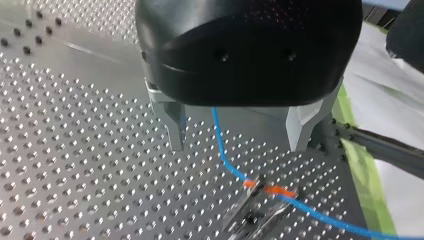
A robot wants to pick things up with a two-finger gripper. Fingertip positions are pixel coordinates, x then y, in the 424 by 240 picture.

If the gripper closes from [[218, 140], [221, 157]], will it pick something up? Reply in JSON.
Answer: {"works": false, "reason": "too_narrow"}

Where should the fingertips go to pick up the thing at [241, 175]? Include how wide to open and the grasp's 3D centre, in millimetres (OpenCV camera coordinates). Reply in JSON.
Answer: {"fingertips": [[209, 149], [229, 148]], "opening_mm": 30, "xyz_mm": [6, 27, 416]}

